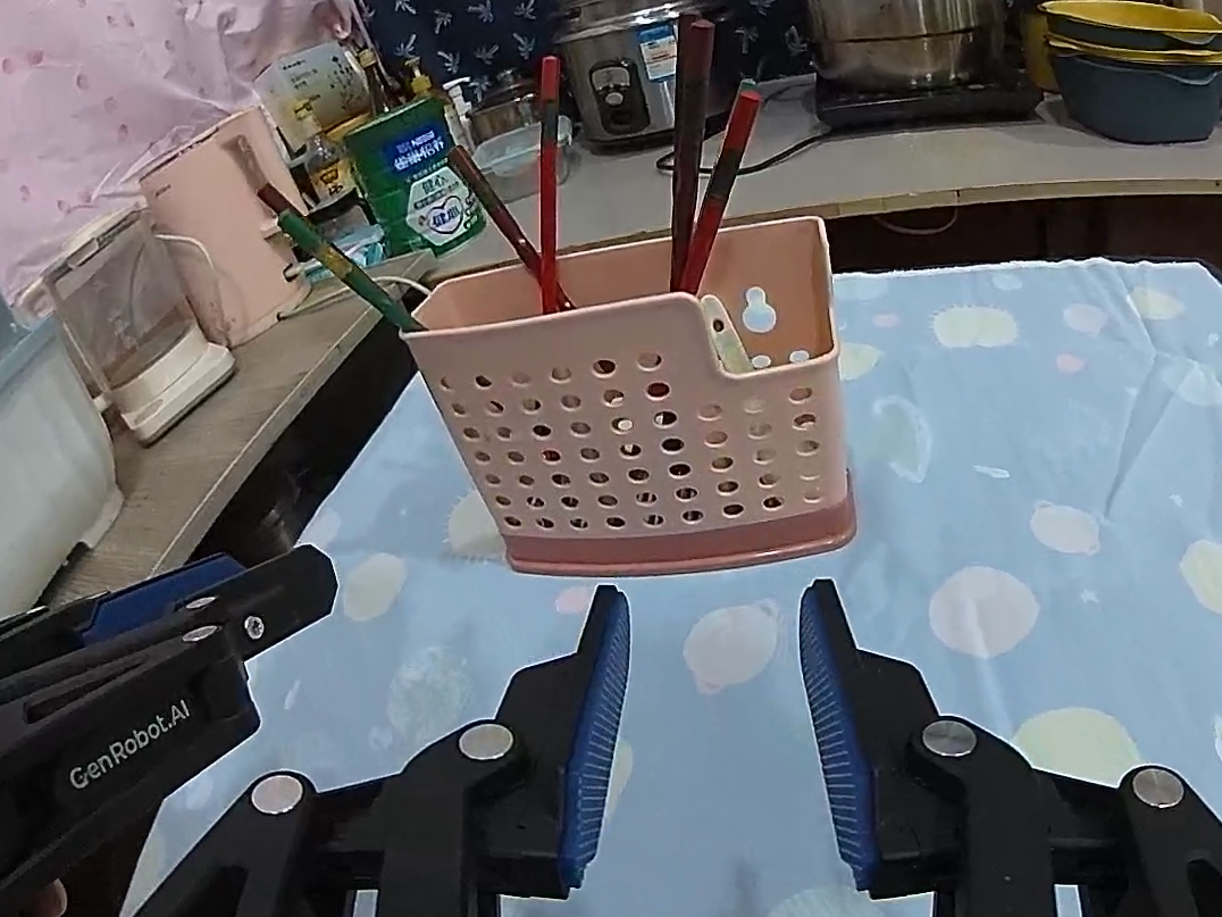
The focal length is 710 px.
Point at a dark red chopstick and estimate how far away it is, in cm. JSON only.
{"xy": [547, 66], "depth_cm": 27.6}
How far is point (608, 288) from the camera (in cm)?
32.2
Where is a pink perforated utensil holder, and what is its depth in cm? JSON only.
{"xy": [610, 446], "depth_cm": 30.2}
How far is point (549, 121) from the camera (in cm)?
28.6
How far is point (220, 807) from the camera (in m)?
0.26
